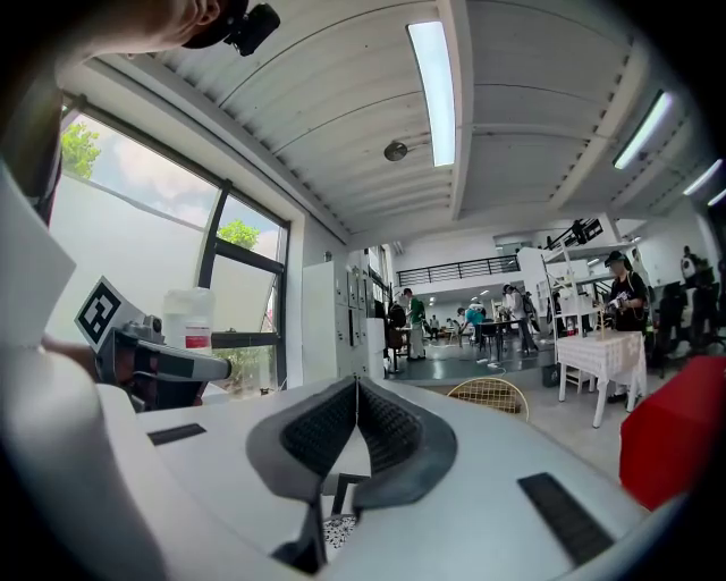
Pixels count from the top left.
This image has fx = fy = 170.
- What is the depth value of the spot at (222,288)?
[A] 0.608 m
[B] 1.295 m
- B
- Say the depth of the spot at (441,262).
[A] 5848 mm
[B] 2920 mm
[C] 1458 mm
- A
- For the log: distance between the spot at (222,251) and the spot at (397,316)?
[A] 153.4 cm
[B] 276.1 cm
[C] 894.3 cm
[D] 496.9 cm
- B
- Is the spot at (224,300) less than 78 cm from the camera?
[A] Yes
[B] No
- B
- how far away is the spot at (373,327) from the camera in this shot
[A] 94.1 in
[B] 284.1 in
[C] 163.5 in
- A
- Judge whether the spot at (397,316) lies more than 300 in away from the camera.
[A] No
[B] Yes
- A
